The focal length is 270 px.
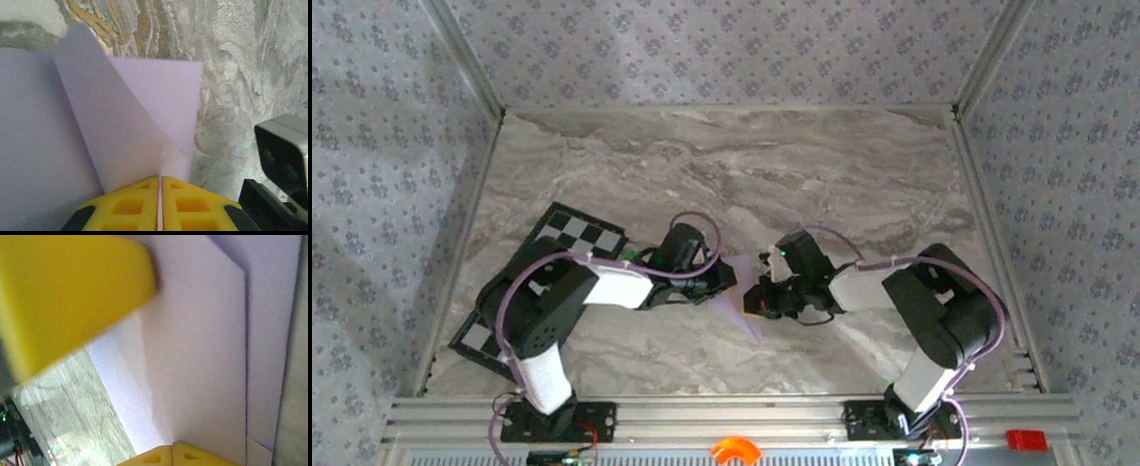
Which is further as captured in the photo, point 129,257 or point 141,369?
point 141,369

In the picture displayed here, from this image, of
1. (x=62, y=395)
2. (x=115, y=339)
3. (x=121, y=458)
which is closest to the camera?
(x=115, y=339)

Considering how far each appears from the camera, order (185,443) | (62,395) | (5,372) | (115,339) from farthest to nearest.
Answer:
(62,395), (115,339), (185,443), (5,372)

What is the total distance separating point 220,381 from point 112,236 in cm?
4.5

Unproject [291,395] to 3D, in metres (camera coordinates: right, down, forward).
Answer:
(0.030, 0.010, 0.056)

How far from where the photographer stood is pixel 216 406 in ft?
0.245

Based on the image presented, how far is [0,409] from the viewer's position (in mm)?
422

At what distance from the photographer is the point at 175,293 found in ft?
0.255

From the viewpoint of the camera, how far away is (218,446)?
78 mm

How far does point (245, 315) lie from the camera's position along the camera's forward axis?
0.200ft

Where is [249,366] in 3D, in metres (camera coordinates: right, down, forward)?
(0.023, 0.004, 0.063)

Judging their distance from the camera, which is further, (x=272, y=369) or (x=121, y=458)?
(x=121, y=458)

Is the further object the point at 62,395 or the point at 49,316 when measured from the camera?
the point at 62,395

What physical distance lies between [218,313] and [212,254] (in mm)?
14

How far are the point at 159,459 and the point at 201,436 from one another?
1.5cm

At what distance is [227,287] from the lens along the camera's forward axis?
0.063 m

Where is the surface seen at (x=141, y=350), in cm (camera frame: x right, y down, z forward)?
(-0.5, 0.0, 10.0)

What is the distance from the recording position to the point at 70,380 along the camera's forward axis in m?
0.172

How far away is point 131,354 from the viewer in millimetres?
106

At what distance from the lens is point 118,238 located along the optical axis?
6.5 centimetres

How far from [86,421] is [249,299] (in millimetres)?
136

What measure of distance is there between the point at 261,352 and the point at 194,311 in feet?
0.073
